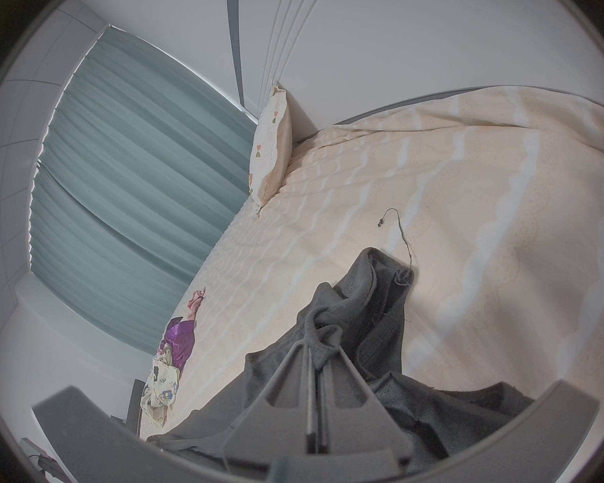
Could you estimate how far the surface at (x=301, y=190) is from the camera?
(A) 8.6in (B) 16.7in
B

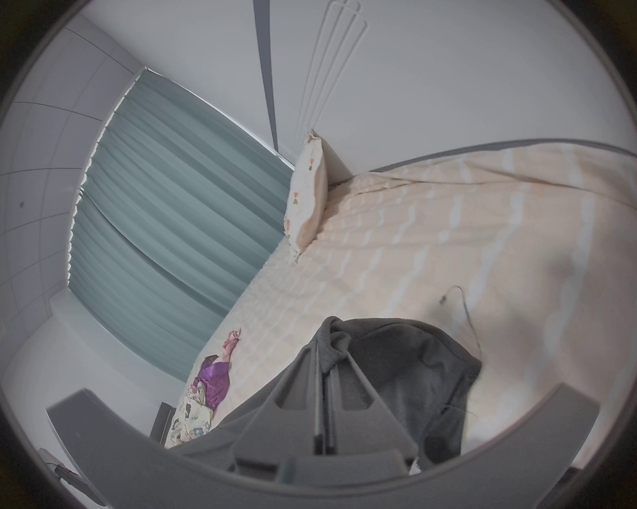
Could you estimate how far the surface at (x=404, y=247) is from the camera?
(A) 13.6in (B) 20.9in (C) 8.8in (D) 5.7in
C

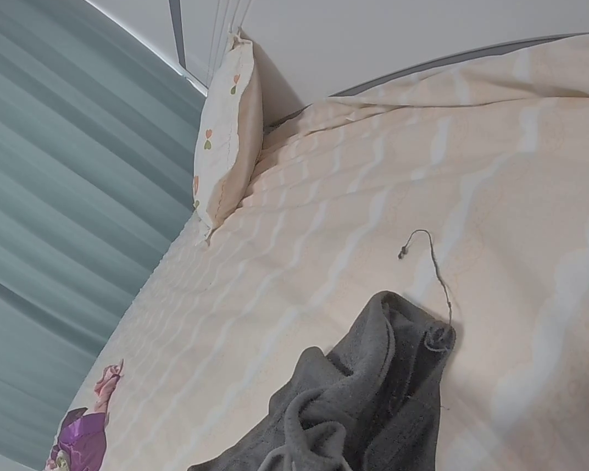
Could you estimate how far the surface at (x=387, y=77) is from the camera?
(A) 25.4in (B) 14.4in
B

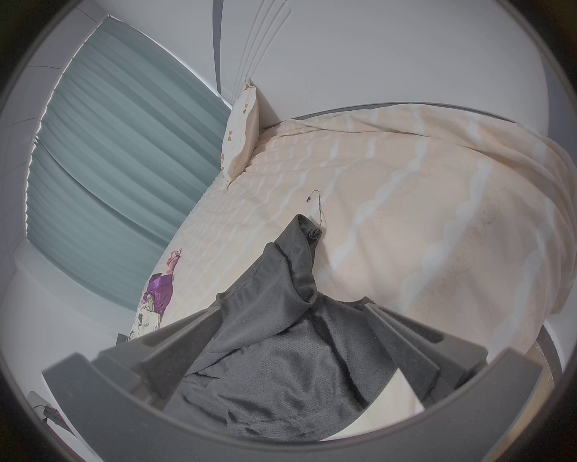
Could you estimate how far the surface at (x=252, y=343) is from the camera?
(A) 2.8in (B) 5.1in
B

